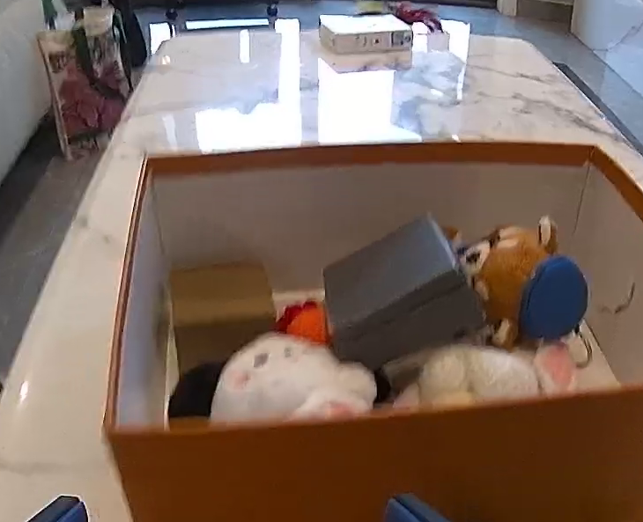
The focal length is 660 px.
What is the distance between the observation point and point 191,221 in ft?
1.333

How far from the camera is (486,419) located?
0.236 m

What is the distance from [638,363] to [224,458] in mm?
270

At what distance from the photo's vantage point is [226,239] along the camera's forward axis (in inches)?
16.38

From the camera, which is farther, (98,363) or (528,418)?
(98,363)

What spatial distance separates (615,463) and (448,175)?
207mm

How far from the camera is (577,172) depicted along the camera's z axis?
41.5 cm

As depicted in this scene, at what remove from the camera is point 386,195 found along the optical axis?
411mm

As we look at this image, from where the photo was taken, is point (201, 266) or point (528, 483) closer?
point (528, 483)

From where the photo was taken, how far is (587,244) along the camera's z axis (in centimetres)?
42.2

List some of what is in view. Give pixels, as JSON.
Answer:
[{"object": "tan carton", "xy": [224, 306]}, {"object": "box", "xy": [417, 484]}, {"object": "grey case", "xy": [404, 289]}]

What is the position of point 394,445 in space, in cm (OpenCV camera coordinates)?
(2.8, 6.8, 23.8)

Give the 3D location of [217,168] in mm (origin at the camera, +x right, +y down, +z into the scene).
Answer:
(-62, -56, 390)

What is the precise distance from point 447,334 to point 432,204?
0.122m

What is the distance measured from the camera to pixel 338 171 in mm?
399

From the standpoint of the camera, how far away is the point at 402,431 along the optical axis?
0.768 ft
